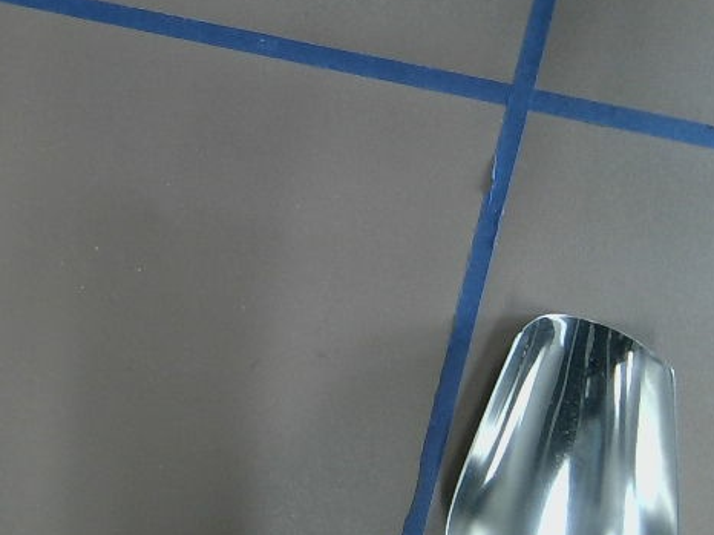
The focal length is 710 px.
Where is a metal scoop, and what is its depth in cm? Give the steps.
Position in the image: (561, 517)
Edge pixels: (458, 482), (676, 482)
Span in the image = 676 - 458 = 218 px
True span ≈ 9.4 cm
Depth = focal length · true span / span in the image = 710 · 9.4 / 218 = 30.6 cm
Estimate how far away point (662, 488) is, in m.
0.312
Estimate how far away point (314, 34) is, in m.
0.331
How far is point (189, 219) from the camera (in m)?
0.340
